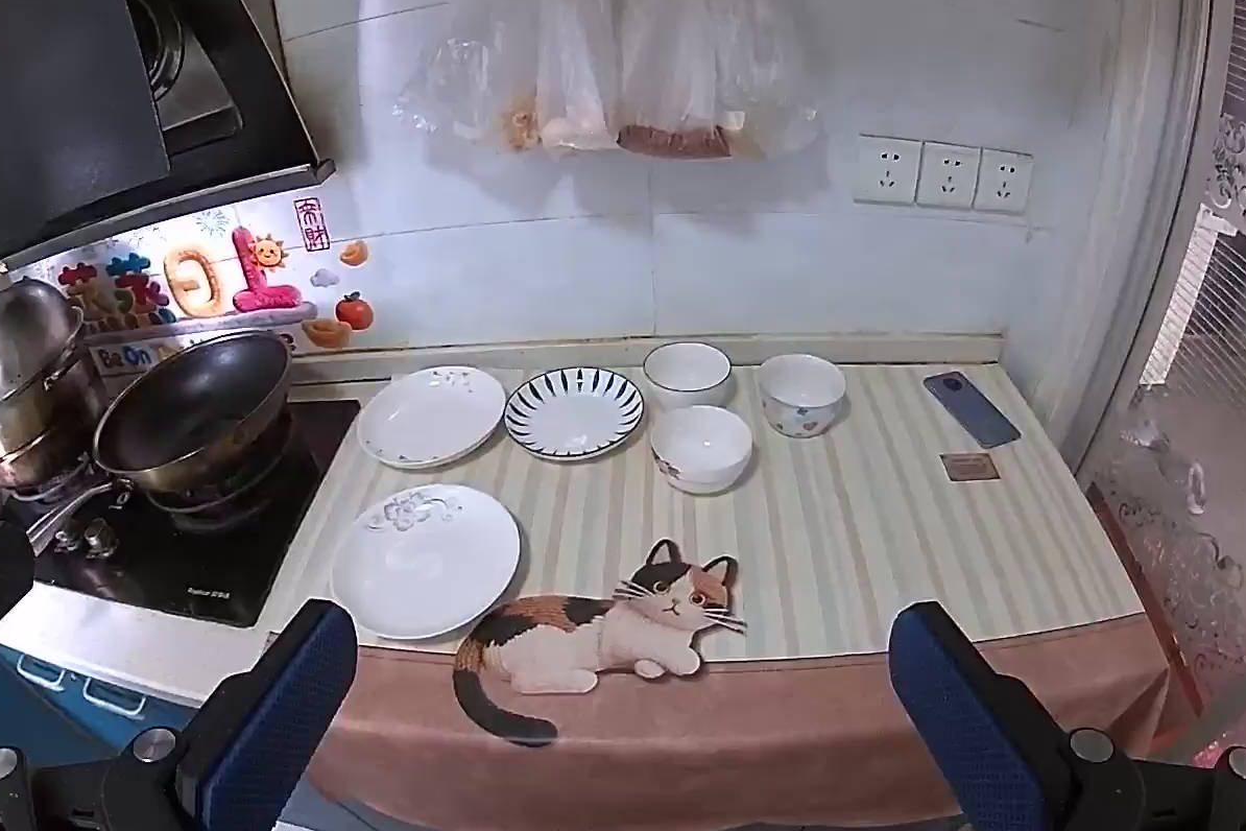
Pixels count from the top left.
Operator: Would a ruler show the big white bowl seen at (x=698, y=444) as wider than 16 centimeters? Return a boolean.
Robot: False
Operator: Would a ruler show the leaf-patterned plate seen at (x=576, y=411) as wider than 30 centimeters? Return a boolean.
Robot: False
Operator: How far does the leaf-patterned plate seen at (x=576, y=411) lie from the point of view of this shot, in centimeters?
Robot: Roughly 84.8 centimeters.
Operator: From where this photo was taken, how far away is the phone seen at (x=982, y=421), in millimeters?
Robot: Roughly 782 millimeters.
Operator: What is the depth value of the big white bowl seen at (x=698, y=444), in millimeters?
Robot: It's about 739 millimeters away.
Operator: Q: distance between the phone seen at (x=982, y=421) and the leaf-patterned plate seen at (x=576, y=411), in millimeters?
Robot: Roughly 554 millimeters in a straight line.
